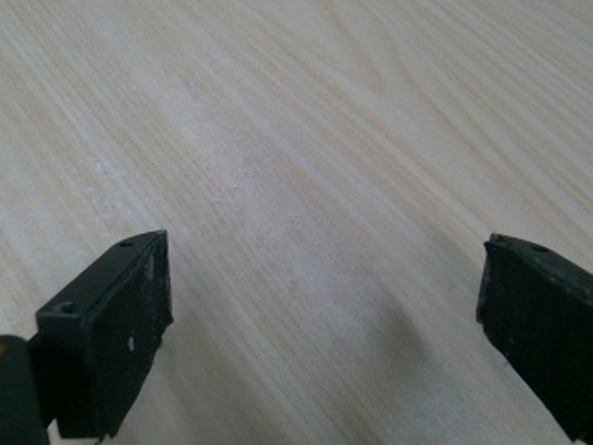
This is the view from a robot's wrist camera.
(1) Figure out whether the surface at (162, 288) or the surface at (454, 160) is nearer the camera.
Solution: the surface at (162, 288)
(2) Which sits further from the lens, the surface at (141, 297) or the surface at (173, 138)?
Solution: the surface at (173, 138)
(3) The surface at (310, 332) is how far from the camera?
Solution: 4.4 inches
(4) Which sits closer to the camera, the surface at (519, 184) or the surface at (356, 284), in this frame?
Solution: the surface at (356, 284)
